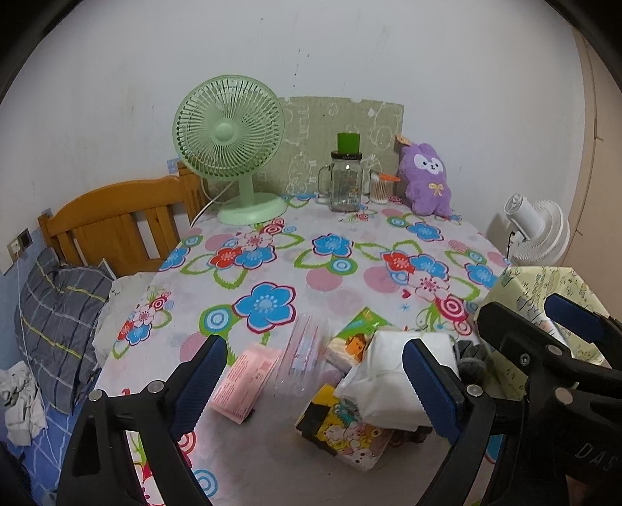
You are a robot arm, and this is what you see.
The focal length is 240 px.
what is distance of point column 276, row 450 to the camera
(A) 161 mm
(B) 113 mm
(C) 327 mm
(D) 229 mm

(A)

the camera and point column 435, row 83 more than 800 mm apart?
(A) Yes
(B) No

(B)

Depth-wise, which is further back, point column 193, row 130 or point column 242, row 471?
(A) point column 193, row 130
(B) point column 242, row 471

(A)

Compute the depth of point column 383, row 403 in camera coordinates.
(A) 270 mm
(B) 133 mm

(B)

